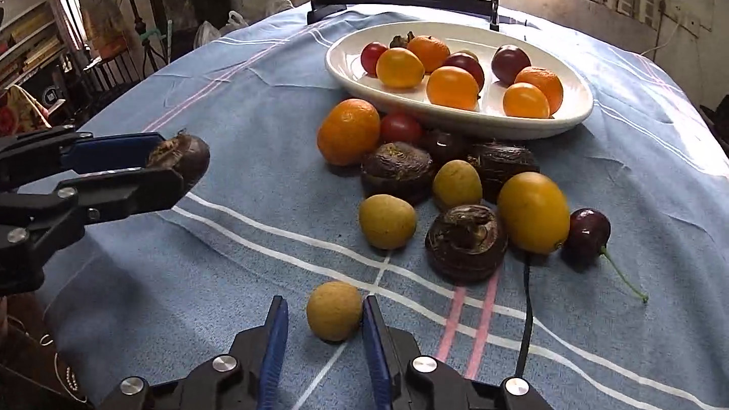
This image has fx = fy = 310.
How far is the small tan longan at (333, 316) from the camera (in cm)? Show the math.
True size ≈ 2.5 cm
Edges: (332, 343), (335, 281)
Size in pixels = √((335 − 332)² + (343 − 281)²) = 62 px
Distance from the camera = focal length × true size / size in pixels = 310 × 2.5 / 62 = 12.5 cm
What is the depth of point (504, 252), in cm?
12.2
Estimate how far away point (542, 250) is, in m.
0.121
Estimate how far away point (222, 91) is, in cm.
31.3
